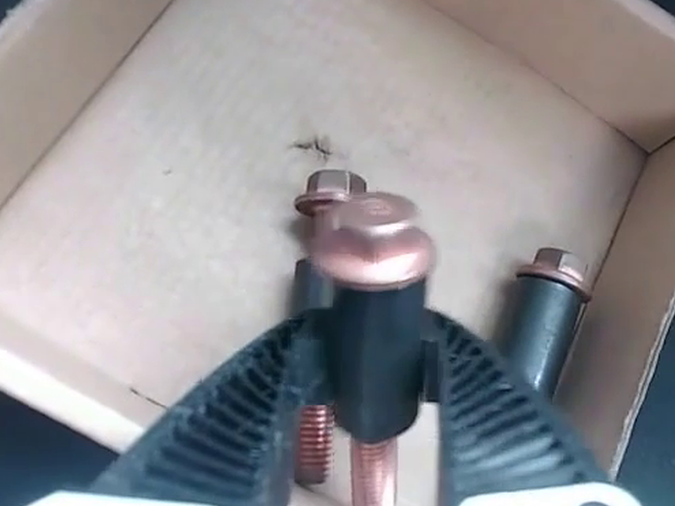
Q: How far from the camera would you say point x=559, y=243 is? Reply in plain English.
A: I'd estimate 196 millimeters.
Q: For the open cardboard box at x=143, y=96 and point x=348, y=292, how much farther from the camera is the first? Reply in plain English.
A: The gap is 77 millimeters.
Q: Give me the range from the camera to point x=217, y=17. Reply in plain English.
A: Estimated at 193 millimeters.
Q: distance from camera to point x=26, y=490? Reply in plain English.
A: 164 millimeters from the camera.
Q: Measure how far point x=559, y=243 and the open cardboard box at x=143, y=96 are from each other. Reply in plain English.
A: Somewhere around 138 millimeters.
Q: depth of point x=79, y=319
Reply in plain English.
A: It's 175 millimeters away.
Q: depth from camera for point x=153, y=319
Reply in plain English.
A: 177 millimeters or so.
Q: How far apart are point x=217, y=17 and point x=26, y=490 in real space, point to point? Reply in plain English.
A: I get 142 millimeters.
